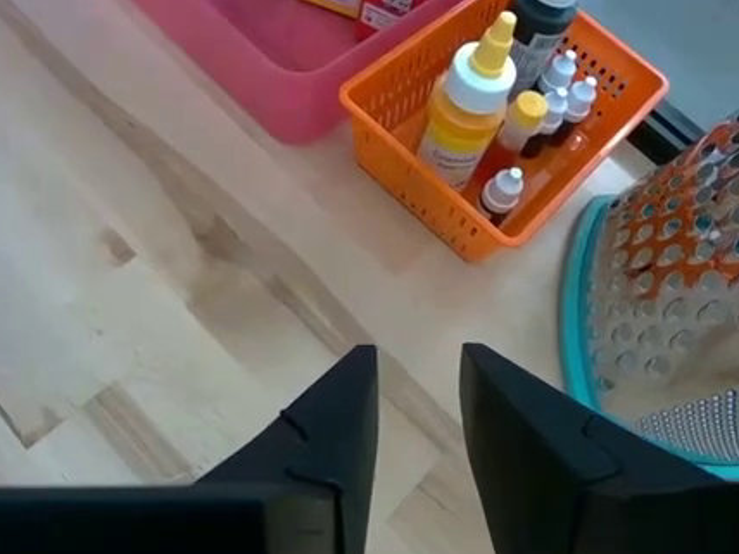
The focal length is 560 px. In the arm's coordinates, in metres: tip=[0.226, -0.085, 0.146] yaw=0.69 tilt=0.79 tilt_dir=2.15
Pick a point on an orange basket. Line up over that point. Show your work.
Orange basket: at (385, 94)
Where the gripper would land: (360, 465)
Error right in the image ≈ 0.007 m
Error up in the image ≈ 0.181 m
Image right, in the arm's axes = (cos(yaw), sin(yaw)) = (cos(0.69), sin(0.69)) = (0.771, 0.637)
Image up, in the arm's axes = (-sin(yaw), cos(yaw)) = (-0.637, 0.771)
Move = error right × image right + error up × image up = 0.007 × (0.771, 0.637) + 0.181 × (-0.637, 0.771) = (-0.110, 0.144) m
New position = tip + move = (0.226, -0.085) + (-0.110, 0.144) = (0.116, 0.059) m
Length of the move = √((-0.110)² + 0.144²) = 0.181 m
Lined up already (within 0.02 m)? 0.181 ≥ 0.02, so no
